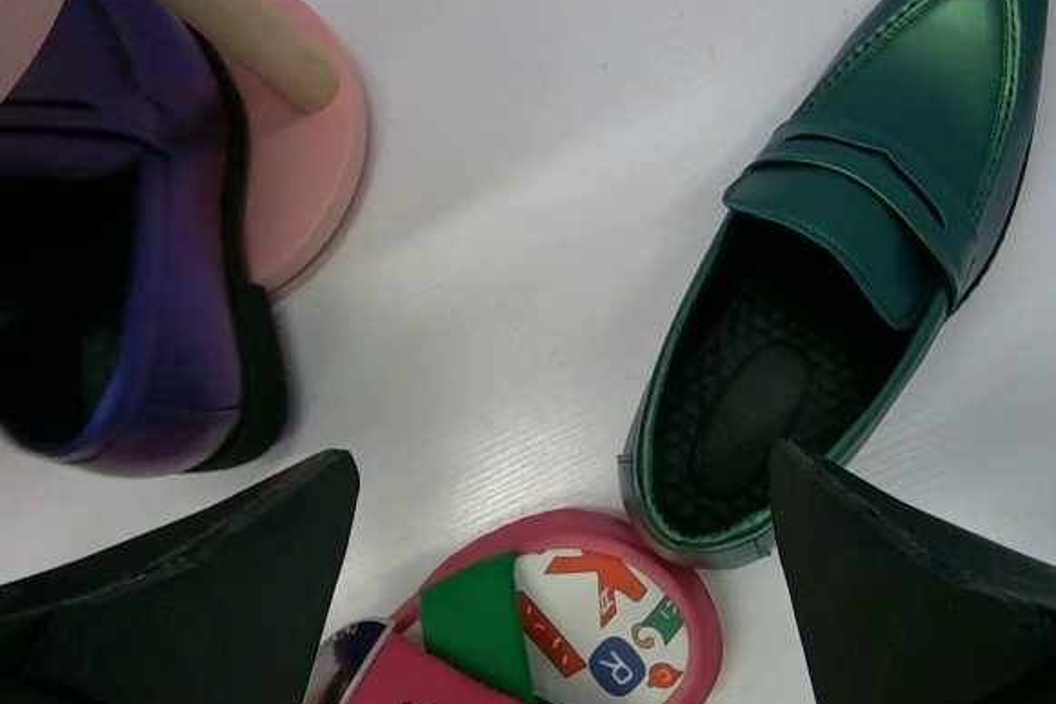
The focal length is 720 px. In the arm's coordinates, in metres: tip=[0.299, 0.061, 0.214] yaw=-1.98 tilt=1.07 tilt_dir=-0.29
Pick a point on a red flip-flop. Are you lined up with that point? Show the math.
Red flip-flop: at (546, 657)
Where the gripper would land if lowered straight down: (632, 477)
Error right in the image: about -0.050 m
Error up in the image: about -0.072 m
Image right, in the arm's axes = (cos(yaw), sin(yaw)) = (cos(-1.98), sin(-1.98)) = (-0.398, -0.917)
Image up, in the arm's axes = (-sin(yaw), cos(yaw)) = (0.917, -0.398)
Move = error right * image right + error up * image up = -0.050 * (-0.398, -0.917) + (-0.072) * (0.917, -0.398) = (-0.046, 0.075) m
New position = tip + move = (0.299, 0.061) + (-0.046, 0.075) = (0.253, 0.136) m
Length of the move = sqrt((-0.046)^2 + 0.075^2) = 0.088 m
Lined up (within 0.02 m)? 0.088 >= 0.02, so no
